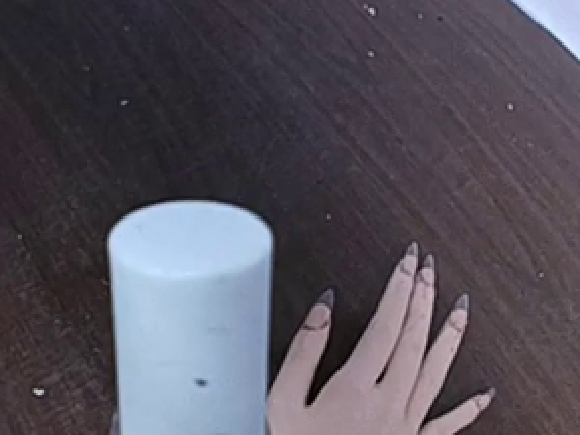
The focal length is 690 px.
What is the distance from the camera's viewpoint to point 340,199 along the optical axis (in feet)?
1.411

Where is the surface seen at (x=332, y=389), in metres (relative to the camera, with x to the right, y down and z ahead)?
(0.022, 0.084, 0.330)

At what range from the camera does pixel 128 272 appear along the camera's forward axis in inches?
2.39

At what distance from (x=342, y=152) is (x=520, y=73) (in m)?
0.217

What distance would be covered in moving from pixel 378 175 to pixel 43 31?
0.816 feet

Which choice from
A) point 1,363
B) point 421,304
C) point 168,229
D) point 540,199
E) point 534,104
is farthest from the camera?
point 534,104

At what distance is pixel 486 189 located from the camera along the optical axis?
47.4 cm

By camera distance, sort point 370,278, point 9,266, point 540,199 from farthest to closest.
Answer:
point 540,199
point 370,278
point 9,266

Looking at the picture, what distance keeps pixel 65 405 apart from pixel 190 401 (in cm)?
27.4

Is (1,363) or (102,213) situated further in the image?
(102,213)

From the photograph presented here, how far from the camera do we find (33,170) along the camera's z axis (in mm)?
376

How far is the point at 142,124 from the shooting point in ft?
1.369

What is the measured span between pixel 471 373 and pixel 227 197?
178 mm

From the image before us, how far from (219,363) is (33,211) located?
328 millimetres

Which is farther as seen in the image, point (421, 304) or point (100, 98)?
point (100, 98)

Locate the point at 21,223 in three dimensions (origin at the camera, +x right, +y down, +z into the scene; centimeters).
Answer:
(-14.6, 0.4, 35.4)

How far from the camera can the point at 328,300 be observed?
1.167ft

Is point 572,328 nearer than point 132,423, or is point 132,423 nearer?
point 132,423

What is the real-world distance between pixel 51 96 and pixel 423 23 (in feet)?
1.052

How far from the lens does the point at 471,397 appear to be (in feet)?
1.238

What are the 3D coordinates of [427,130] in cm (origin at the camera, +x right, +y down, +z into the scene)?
(10.0, -6.2, 48.9)

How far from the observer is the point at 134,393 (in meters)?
0.066

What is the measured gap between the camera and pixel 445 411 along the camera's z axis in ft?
1.204
